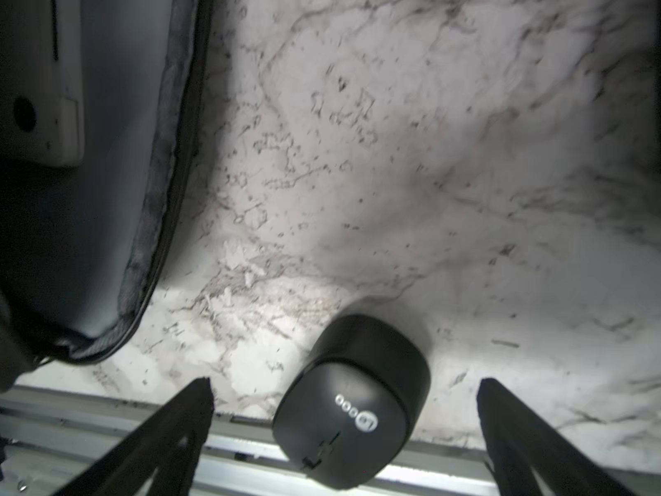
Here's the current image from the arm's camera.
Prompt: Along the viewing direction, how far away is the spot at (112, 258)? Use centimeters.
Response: approx. 14.8 centimeters

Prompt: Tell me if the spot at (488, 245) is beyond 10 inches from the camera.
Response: no

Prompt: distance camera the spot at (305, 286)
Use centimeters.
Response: approx. 15.1 centimeters

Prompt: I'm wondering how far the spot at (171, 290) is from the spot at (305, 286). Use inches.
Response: approx. 3.6 inches

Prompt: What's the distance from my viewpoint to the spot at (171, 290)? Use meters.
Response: approx. 0.182 meters

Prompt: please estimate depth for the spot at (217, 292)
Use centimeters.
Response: approx. 17.1 centimeters

